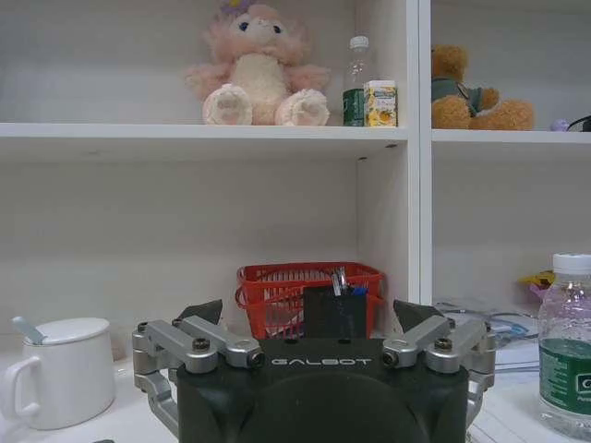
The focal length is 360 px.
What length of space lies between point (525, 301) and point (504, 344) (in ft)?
1.162

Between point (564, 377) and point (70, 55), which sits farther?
point (70, 55)

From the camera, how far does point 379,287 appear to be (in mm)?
617

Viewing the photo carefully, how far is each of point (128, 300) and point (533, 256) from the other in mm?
898

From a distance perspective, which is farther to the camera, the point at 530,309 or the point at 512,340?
the point at 530,309

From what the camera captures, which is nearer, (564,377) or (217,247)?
(564,377)

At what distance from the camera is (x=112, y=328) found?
2.300ft

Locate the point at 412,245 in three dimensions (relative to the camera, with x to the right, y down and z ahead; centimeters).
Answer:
(18.2, 3.1, 54.0)

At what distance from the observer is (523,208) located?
0.827 meters

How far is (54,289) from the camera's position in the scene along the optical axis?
0.696 m

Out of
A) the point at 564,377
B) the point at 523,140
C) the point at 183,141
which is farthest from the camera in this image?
the point at 523,140

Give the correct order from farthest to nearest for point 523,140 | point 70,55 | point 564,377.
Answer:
point 70,55, point 523,140, point 564,377

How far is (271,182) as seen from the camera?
745 millimetres

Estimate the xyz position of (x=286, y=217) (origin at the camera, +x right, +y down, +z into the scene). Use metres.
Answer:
(-0.008, -0.014, 0.752)

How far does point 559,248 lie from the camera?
0.843 m

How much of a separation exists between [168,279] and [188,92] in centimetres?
37.3

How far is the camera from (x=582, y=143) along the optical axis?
1.891 feet

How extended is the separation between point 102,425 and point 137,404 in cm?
4.5

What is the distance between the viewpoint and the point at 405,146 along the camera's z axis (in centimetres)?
54.1

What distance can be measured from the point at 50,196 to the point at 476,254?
2.950ft

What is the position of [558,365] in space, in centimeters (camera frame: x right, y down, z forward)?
(26.4, 14.0, 35.4)

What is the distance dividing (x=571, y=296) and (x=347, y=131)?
0.327 m

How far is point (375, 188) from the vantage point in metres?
0.667
